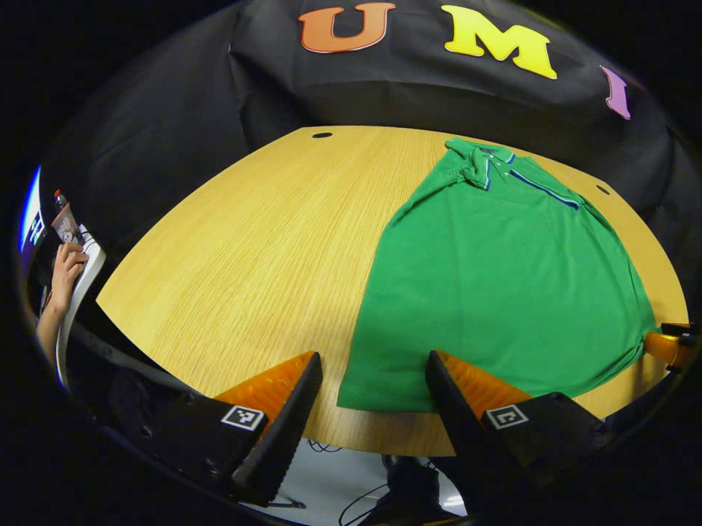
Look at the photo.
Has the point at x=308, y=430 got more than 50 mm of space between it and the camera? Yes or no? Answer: yes
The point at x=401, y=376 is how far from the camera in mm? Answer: 131
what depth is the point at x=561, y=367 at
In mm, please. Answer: 104
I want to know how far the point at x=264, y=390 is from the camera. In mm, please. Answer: 96
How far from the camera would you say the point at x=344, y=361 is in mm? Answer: 145
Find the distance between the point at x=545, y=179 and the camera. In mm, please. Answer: 309
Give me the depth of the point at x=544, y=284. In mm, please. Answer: 159
